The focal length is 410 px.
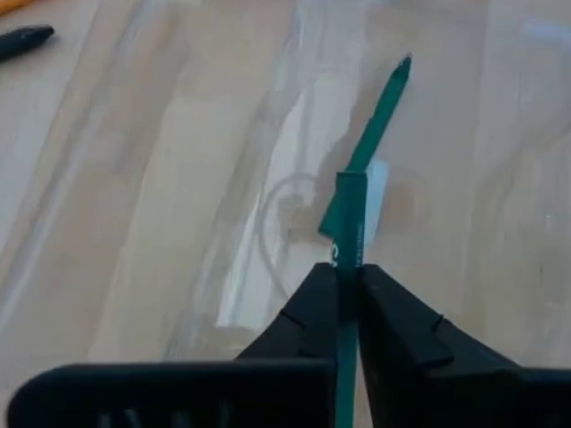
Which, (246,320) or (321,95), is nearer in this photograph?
(246,320)

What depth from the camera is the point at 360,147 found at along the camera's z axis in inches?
6.90

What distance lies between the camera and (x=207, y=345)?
161 millimetres

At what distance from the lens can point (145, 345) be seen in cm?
16.3

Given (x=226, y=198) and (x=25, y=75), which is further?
(x=25, y=75)

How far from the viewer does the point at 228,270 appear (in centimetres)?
16.7

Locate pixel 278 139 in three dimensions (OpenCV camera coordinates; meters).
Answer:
(-0.003, -0.032, 0.179)

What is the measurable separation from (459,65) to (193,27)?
0.409 feet

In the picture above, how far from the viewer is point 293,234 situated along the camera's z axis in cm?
16.9

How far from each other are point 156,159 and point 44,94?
62 mm

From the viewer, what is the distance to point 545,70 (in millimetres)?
180

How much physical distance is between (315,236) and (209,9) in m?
0.12

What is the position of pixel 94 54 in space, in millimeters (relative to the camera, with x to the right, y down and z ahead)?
(-88, -73, 195)

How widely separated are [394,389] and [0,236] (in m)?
0.17

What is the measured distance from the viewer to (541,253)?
0.527 feet

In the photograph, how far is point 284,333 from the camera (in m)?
0.07

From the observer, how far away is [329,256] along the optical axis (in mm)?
165

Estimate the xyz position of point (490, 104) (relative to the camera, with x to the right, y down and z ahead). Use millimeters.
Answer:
(92, -49, 177)

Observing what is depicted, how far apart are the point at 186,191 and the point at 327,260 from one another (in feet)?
0.22

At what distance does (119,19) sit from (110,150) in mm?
66

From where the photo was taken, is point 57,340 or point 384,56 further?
point 384,56
